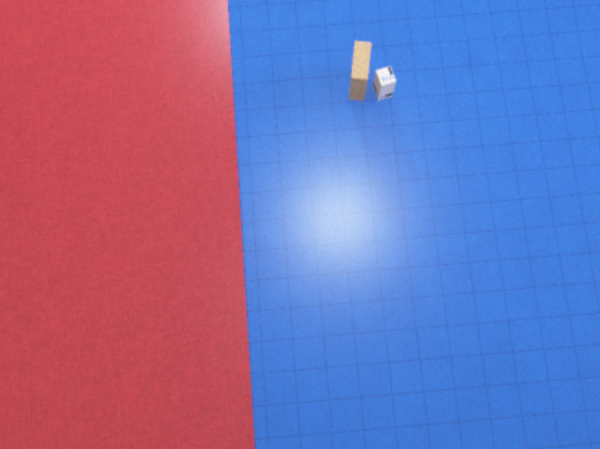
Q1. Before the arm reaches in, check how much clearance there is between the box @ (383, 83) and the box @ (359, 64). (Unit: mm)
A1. 11 millimeters.

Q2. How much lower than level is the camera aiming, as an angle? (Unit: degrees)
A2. 76°.

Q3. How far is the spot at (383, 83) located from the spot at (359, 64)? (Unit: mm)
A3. 47 millimeters.

